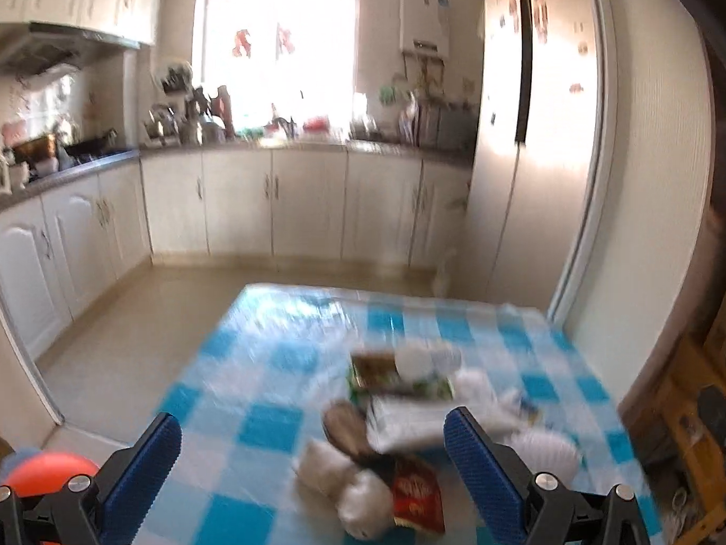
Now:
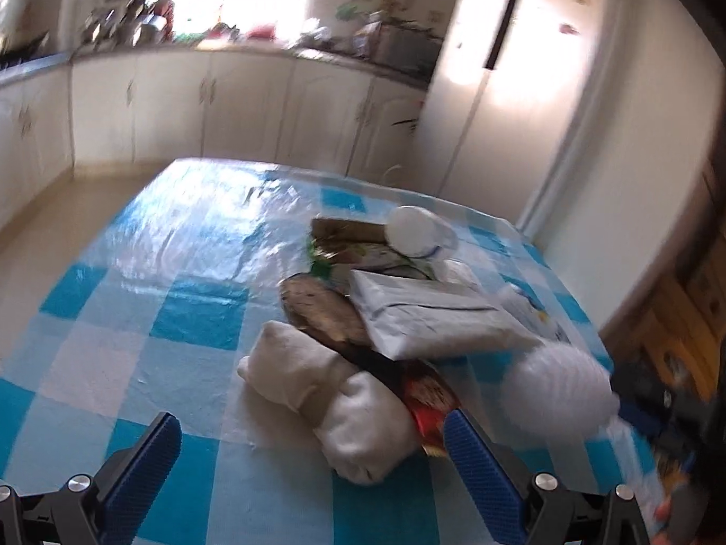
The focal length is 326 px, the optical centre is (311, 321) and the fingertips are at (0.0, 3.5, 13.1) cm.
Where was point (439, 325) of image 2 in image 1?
[422, 430]
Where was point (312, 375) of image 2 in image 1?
[334, 474]
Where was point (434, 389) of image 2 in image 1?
[416, 482]
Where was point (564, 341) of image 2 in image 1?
[545, 429]
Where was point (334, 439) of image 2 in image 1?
[344, 511]
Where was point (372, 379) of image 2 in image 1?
[371, 475]
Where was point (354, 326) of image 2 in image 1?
[363, 440]
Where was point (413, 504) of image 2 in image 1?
out of view
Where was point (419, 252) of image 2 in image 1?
[420, 377]
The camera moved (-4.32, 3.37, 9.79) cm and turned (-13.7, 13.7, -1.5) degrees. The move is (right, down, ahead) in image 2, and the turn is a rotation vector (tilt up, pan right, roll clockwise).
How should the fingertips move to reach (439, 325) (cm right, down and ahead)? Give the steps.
In image 1: (422, 430)
Lens distortion: small
With the camera's turn undone = (422, 430) rotated by (13.7, -13.7, 1.5) degrees = (335, 347)
Parallax in x = 335 - 439 = -104 px
Pixels from centre = 335 - 311 = 24 px
Depth = (focal length * move right - pixels from centre * move ahead) / parallax = (326 * (-4.32) - 24 * 9.79) / (-104) = (-1408.32 - 234.96) / (-104) = -1643.28 / (-104) = 15.8 cm
Right of the camera: about 6.6 cm
Down from the camera: about 0.2 cm
From the fingertips = (right, down, depth) - fingertips = (6.6, 0.2, 15.8) - (0.0, 3.5, 13.1) = (6.6, -3.3, 2.7) cm
Is that point where the fingertips would close? no
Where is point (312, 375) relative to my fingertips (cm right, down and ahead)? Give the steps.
In image 1: (334, 474)
Lens distortion: small
With the camera's turn undone = (334, 474) rotated by (13.7, -13.7, 1.5) degrees = (254, 388)
Parallax in x = 254 - 312 = -58 px
Pixels from centre = 254 - 311 = -57 px
Depth = (focal length * move right - pixels from centre * move ahead) / parallax = (326 * (-4.32) - (-57) * 9.79) / (-58) = (-1408.32 - (-558.03)) / (-58) = -850.29 / (-58) = 14.7 cm
Right of the camera = (x - centre x) * depth / focal length = (312 - 311) * 14.7 / 326 = 0.0 cm
Down from the camera = (y - centre y) * depth / focal length = (375 - 321) * 14.7 / 326 = 2.4 cm
From the fingertips = (right, down, depth) - fingertips = (0.0, 2.4, 14.7) - (0.0, 3.5, 13.1) = (0.0, -1.1, 1.6) cm
Is that point where the fingertips would close? no
